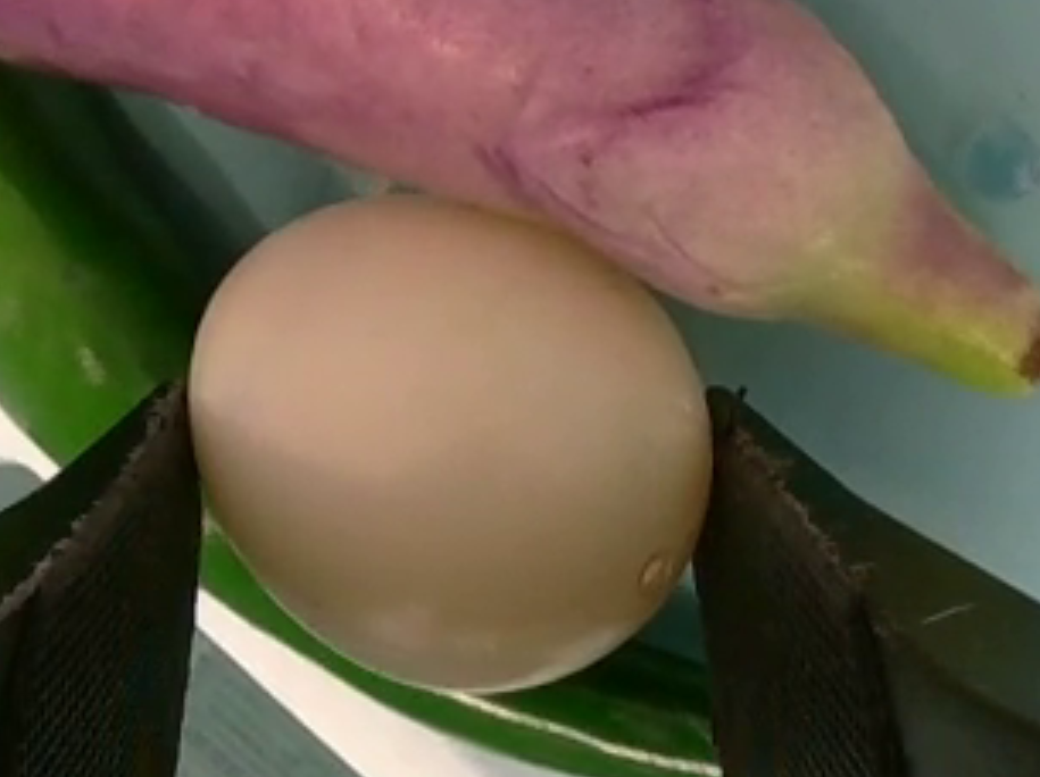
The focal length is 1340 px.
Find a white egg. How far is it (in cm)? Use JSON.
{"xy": [451, 420], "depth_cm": 11.8}
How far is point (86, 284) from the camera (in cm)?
15.7
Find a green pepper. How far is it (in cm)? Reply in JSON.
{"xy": [35, 233], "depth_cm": 15.7}
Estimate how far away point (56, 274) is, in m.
0.16
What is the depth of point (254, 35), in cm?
11.4
